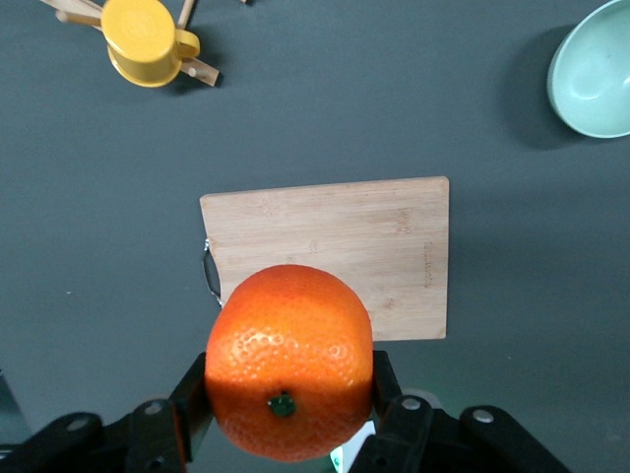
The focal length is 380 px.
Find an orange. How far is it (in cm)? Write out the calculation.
Pixel: (289, 350)
Edge pixels: (206, 360), (371, 365)
Apparent size = √((371 − 206)² + (365 − 360)²) = 165 px
Actual size ≈ 6.1 cm
Depth = focal length × actual size / apparent size = 380 × 6.1 / 165 = 14.0 cm
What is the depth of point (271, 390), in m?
0.13
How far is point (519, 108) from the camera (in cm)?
45.6
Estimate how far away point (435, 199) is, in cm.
48.9
